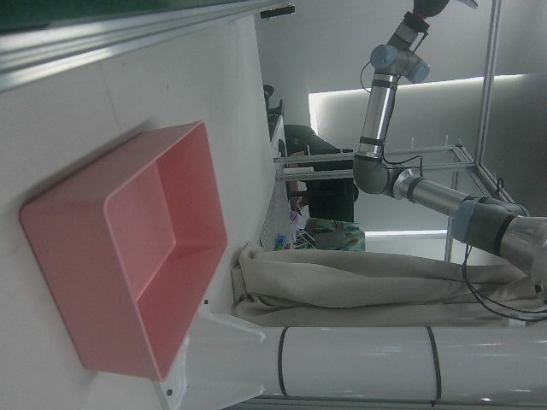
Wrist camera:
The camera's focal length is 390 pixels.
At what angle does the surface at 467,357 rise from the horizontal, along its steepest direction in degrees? 88
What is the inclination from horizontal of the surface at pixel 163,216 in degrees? 2
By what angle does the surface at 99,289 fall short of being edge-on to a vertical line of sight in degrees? 4
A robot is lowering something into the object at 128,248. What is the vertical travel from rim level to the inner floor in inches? 3.9
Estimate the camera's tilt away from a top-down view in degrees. 80
